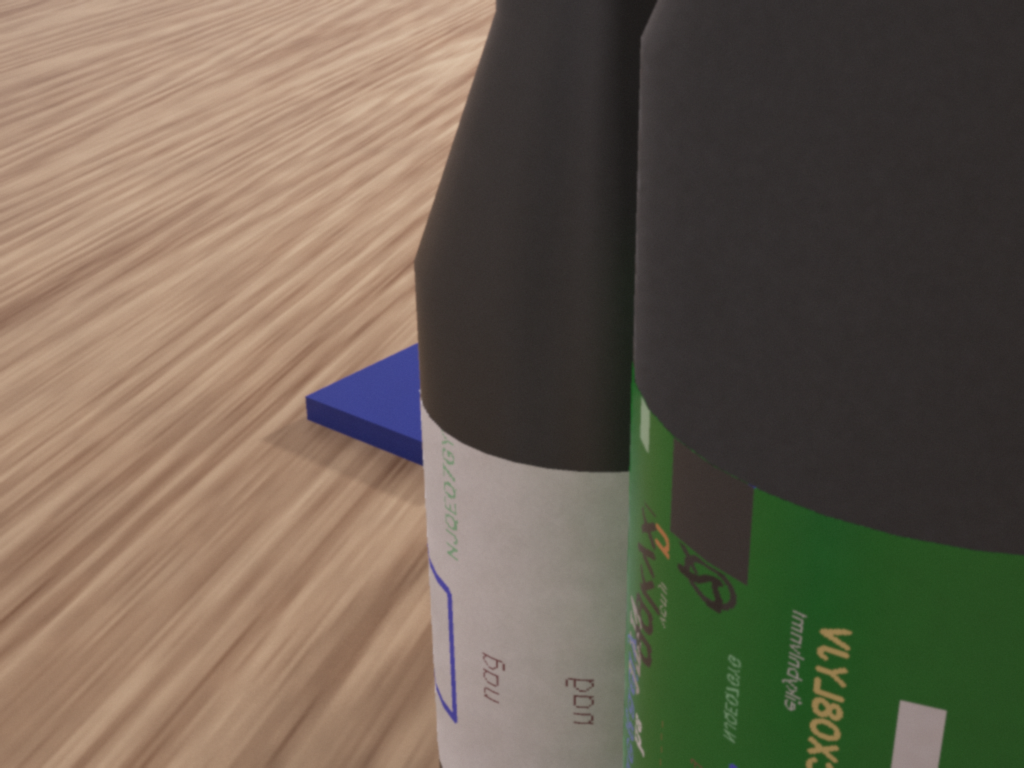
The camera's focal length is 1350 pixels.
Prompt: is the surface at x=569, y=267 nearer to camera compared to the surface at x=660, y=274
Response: no

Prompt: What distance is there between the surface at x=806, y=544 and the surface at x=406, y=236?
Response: 52.9 centimeters

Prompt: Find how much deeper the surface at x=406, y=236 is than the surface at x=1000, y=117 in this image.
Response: 54.0 centimeters

